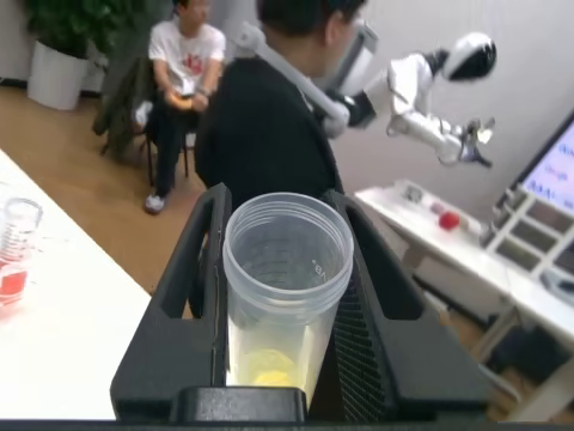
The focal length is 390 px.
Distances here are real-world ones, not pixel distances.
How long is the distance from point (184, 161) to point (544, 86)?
2.381m

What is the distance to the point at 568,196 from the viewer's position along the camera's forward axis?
7.613 ft

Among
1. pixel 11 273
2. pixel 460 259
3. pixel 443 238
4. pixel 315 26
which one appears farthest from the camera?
pixel 443 238

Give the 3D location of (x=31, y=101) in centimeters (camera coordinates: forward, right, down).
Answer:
(257.7, -181.5, -81.5)

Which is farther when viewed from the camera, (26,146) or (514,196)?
(26,146)

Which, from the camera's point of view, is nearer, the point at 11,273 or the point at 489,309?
the point at 11,273

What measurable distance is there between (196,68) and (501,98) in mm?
1934

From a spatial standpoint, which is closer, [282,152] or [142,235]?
[282,152]

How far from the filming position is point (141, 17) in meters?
2.861

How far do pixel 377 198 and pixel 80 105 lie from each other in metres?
2.553

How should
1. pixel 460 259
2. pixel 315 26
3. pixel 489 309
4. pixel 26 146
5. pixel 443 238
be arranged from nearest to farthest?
pixel 315 26, pixel 460 259, pixel 443 238, pixel 26 146, pixel 489 309

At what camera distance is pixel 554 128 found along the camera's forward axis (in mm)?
2524

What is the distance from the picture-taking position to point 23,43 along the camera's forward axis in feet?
8.331

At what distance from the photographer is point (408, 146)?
2.944 m

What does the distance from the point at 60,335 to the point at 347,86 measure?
1773 millimetres

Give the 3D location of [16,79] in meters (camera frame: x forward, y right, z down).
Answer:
(2.621, -1.969, -0.991)

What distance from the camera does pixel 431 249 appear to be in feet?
4.553

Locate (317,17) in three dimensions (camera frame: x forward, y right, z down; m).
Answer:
(0.641, 0.048, -0.322)

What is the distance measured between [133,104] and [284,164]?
1782 millimetres

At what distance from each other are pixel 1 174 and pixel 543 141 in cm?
287.1

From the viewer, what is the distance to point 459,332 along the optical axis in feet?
8.940

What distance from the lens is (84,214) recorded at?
176.2 cm

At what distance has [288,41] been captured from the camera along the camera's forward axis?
67.3 cm
